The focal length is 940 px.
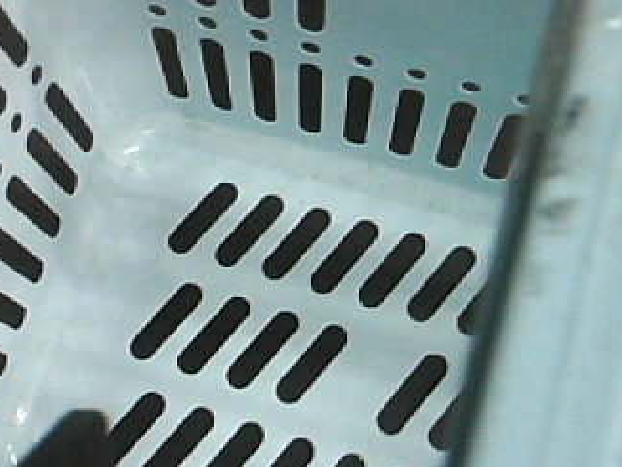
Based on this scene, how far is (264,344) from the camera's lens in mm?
351

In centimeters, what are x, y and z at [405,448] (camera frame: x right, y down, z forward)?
(3.3, 7.6, 33.6)

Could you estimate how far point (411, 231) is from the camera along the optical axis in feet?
1.184

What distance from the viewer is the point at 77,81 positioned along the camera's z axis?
318 millimetres

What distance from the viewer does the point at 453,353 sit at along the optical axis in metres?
0.345

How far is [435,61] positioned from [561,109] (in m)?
0.195

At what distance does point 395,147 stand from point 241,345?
0.305 ft

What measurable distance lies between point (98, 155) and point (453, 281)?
0.145m

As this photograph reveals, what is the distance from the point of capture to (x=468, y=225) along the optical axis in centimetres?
35.8

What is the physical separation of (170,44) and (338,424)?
0.146 m

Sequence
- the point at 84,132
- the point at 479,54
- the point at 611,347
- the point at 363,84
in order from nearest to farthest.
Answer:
the point at 611,347 < the point at 479,54 < the point at 363,84 < the point at 84,132

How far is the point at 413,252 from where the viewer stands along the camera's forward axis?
35.8cm

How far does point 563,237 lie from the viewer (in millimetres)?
86

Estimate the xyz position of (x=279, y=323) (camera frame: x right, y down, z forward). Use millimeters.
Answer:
(-12, 34, 353)

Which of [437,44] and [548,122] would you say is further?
[437,44]

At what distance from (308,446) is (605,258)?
265mm

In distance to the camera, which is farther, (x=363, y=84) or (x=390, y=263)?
(x=390, y=263)

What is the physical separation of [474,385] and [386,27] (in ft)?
0.648

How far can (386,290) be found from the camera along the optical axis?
35.5cm

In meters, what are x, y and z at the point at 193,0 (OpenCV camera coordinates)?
(-0.036, -0.070, 0.285)

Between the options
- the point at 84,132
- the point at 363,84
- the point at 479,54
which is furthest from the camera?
the point at 84,132

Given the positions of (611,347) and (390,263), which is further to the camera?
(390,263)

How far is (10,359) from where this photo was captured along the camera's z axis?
1.092ft
